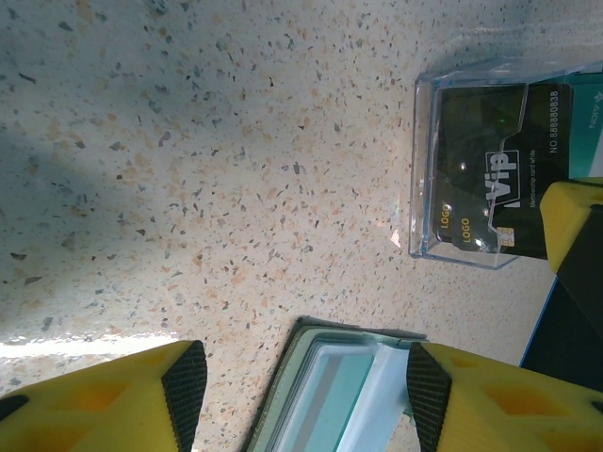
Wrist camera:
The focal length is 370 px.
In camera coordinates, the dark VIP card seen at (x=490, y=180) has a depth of 18.9 cm.
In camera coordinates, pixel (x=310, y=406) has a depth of 18.4 cm.
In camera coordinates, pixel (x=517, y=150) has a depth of 17.7 cm.
